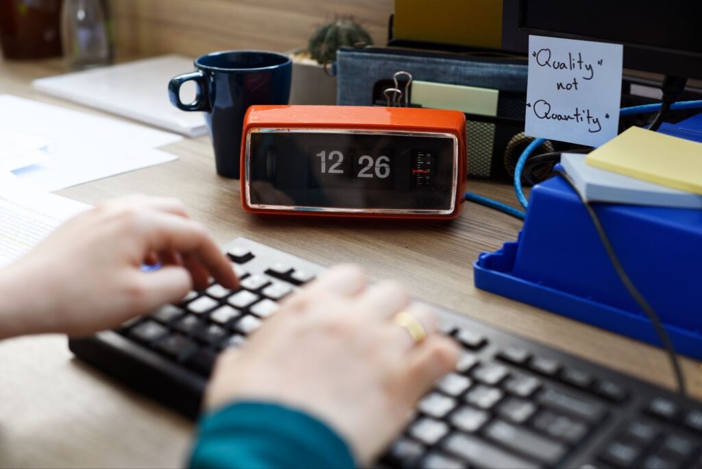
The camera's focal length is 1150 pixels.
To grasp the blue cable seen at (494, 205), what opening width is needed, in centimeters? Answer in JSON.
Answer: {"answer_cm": 0.7}
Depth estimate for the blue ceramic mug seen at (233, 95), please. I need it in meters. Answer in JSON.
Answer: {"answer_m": 0.982}
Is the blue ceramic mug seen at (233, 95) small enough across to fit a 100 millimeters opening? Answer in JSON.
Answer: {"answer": true}
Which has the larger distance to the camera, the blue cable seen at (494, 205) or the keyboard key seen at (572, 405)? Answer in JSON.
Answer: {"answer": "blue cable"}
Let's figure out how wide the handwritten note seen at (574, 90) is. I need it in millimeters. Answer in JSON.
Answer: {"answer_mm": 80}
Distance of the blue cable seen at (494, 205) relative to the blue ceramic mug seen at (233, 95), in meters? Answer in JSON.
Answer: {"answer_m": 0.240}
